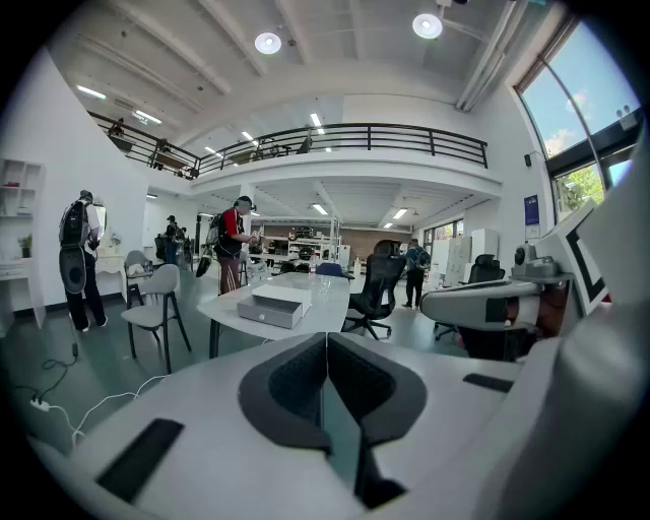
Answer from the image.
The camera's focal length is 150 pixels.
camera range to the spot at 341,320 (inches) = 24
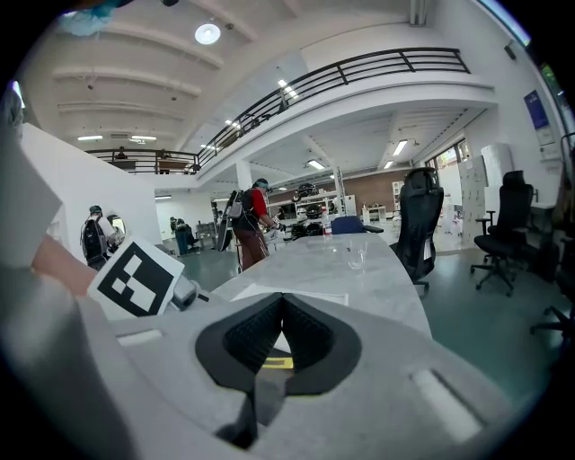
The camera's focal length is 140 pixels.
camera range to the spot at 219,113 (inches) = 139
